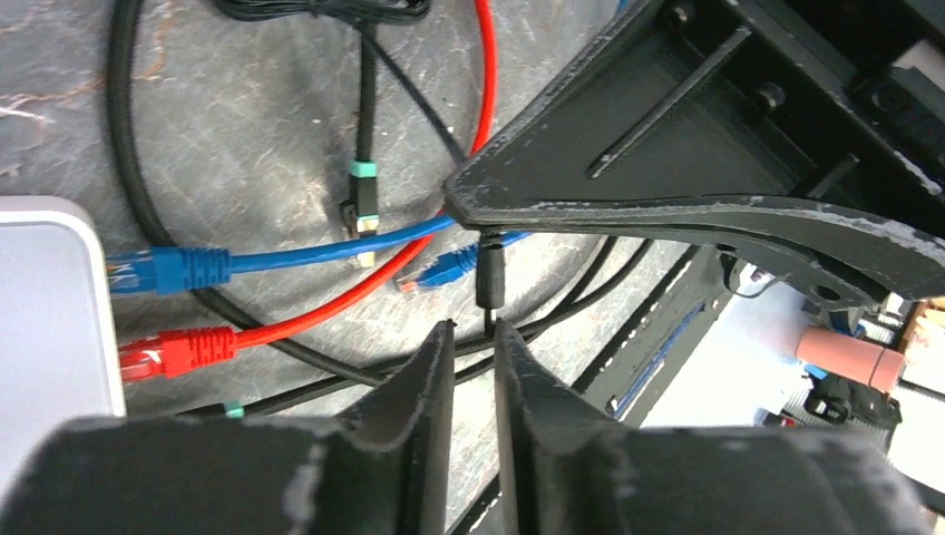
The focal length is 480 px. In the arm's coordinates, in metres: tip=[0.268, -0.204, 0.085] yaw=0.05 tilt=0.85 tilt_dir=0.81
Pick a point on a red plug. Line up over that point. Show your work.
Red plug: pixel (178, 351)
Spot straight below the gripper: (367, 271)
Gap right in the image ≈ -0.072 m
Gap up in the image ≈ -0.008 m
Image right, in the arm's axes = (cos(yaw), sin(yaw)) = (cos(0.05), sin(0.05)) = (0.999, 0.050)
Image up, in the arm's axes = (-sin(yaw), cos(yaw)) = (-0.050, 0.999)
Move = gap right × image right + gap up × image up = -0.072 × (0.999, 0.050) + (-0.008) × (-0.050, 0.999) = (-0.072, -0.012) m
Goal = tip + move = (0.268, -0.204) + (-0.072, -0.012) = (0.196, -0.216) m
Length of the move = √((-0.072)² + (-0.012)²) = 0.073 m
Lined up before the move (within 0.02 m)? 0.073 ≥ 0.02, so no
